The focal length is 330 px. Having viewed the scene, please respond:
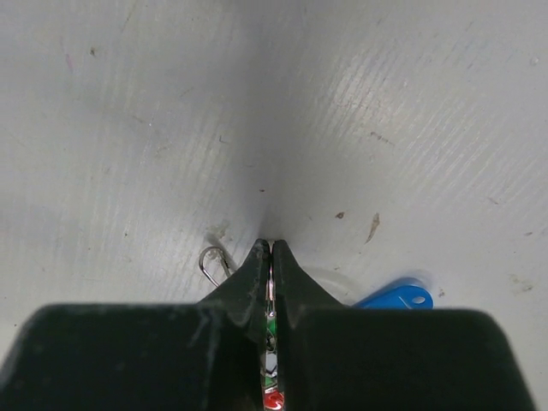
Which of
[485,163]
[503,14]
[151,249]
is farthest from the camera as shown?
[151,249]

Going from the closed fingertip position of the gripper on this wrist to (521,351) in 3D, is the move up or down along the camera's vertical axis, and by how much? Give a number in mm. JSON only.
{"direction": "down", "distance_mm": 65}

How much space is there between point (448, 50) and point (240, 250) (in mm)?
112

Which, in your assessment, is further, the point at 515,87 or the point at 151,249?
the point at 151,249

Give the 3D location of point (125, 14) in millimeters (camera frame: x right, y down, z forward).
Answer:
(-48, -63, 107)

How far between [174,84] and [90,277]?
4.13 inches

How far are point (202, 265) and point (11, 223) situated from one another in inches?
3.37

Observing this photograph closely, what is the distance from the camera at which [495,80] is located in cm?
11.7

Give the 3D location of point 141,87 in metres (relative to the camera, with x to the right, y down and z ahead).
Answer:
(-0.048, -0.043, 0.118)

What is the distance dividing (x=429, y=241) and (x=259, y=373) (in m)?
0.12

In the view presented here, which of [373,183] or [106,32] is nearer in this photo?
[106,32]

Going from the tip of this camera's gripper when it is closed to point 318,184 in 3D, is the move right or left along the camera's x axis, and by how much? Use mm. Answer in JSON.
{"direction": "right", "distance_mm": 19}

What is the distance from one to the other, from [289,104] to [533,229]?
12.3 centimetres

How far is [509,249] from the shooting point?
6.03 inches

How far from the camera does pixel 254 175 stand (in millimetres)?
135

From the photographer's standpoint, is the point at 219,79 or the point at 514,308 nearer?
the point at 219,79

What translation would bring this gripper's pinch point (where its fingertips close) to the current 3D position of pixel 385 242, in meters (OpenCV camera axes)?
(0.052, -0.002, 0.002)

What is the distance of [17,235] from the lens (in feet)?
0.49

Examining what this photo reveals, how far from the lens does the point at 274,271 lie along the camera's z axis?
105 mm

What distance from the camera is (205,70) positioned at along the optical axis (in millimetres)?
115

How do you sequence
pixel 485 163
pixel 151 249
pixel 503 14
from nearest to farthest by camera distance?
pixel 503 14, pixel 485 163, pixel 151 249

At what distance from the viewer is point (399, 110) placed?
0.12m

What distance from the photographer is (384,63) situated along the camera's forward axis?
0.11 metres

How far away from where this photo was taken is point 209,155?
5.14 inches

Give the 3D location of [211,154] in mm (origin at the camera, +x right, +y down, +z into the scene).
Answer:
(-25, -21, 130)

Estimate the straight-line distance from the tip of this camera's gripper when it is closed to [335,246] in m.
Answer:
0.03

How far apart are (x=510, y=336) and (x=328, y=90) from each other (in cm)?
17.1
